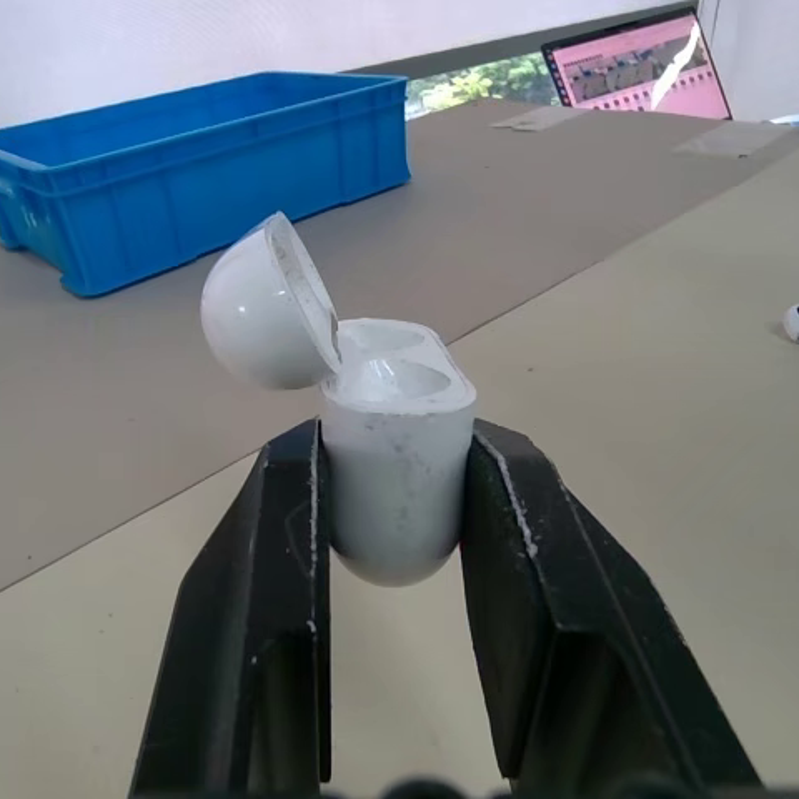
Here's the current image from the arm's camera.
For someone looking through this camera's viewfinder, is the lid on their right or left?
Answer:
left
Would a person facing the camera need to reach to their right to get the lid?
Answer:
yes
